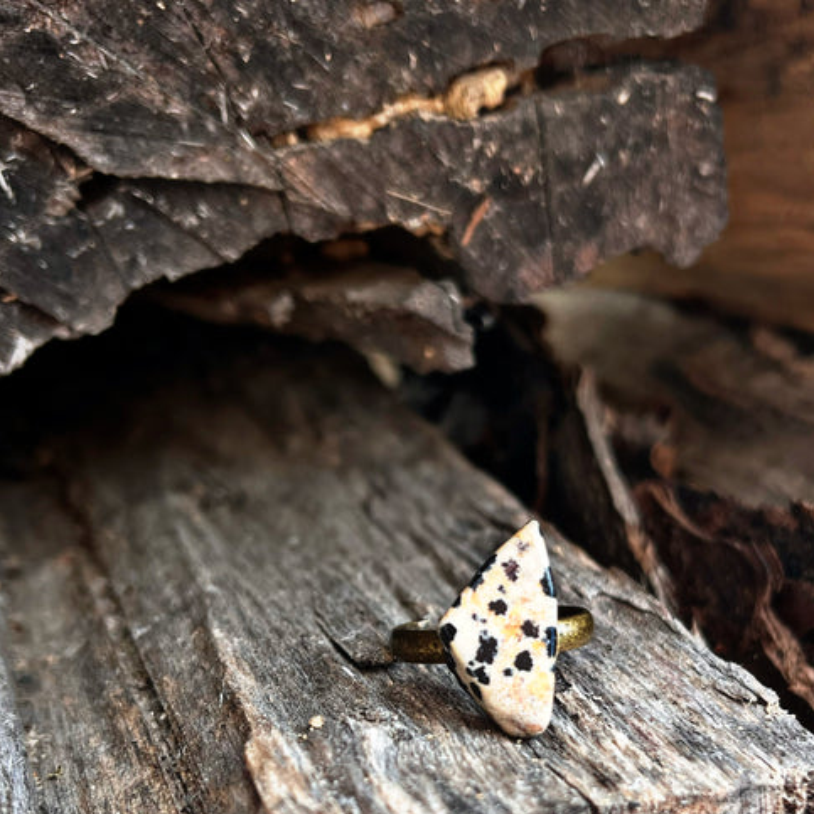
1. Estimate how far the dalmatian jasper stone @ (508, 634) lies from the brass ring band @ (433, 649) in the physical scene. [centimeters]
Approximately 1.1 centimetres.
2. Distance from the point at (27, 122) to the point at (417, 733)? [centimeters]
Approximately 7.4 centimetres.
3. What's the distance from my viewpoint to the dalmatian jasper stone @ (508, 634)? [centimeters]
Approximately 16.5 centimetres.
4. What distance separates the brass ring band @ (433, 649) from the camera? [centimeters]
Approximately 17.3 centimetres.
